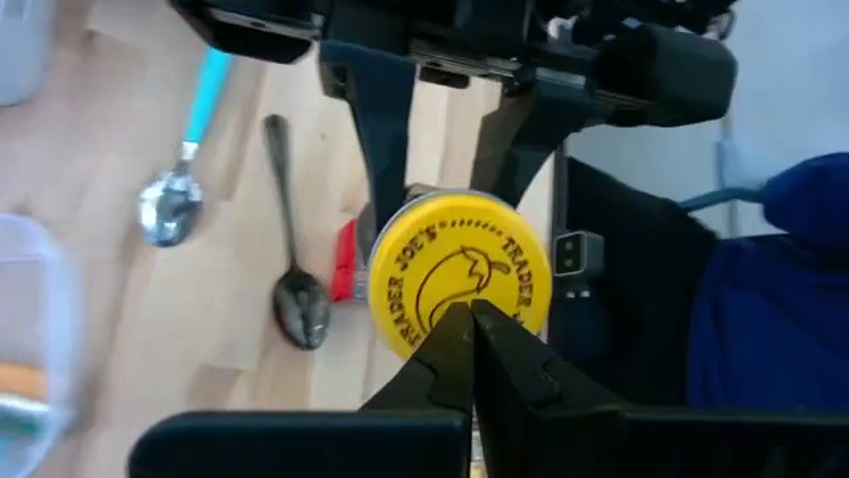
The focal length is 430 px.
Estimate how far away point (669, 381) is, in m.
0.744
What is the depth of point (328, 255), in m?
0.372
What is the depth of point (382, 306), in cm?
10.8
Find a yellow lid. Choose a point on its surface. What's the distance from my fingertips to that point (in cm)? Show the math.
Where the fingertips would meet: at (468, 318), depth ≈ 11.0 cm
Yellow lid: at (458, 252), depth ≈ 10.7 cm
Ahead = object depth − fingertip depth = 10.7 − 11.0 = -0.3 cm
Right of the fingertips ≈ -0.3 cm
Down from the fingertips ≈ -1.7 cm
Straight-line distance = √(ahead² + right² + down²) = √((-0.3)² + (-0.3)² + (-1.7)²) = 1.8 cm
